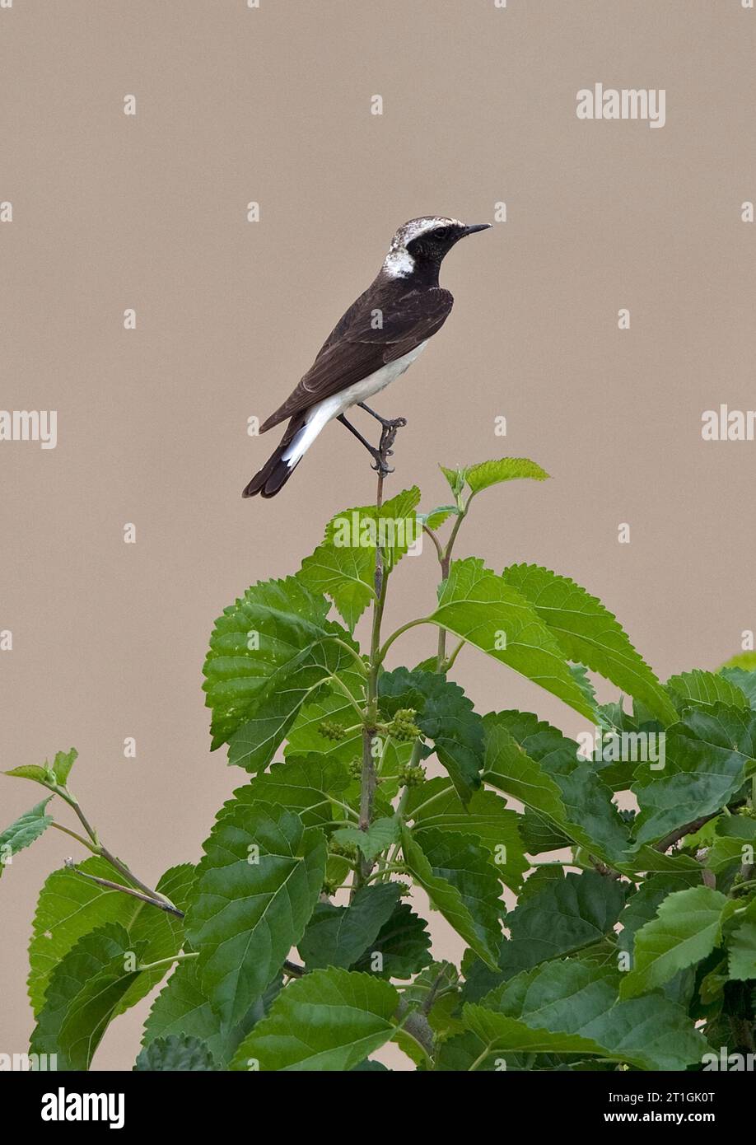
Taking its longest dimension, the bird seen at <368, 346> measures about 16.0 centimetres.
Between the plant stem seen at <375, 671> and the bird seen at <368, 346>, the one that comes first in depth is the plant stem.
